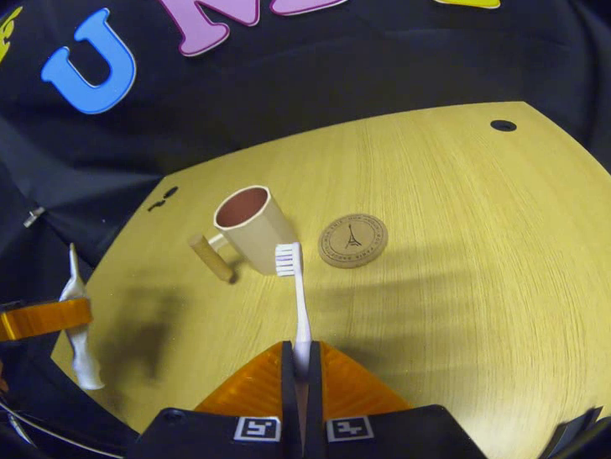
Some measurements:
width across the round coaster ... 8.4 cm.
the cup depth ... 27.7 cm.
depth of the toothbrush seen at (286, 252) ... 18.0 cm.
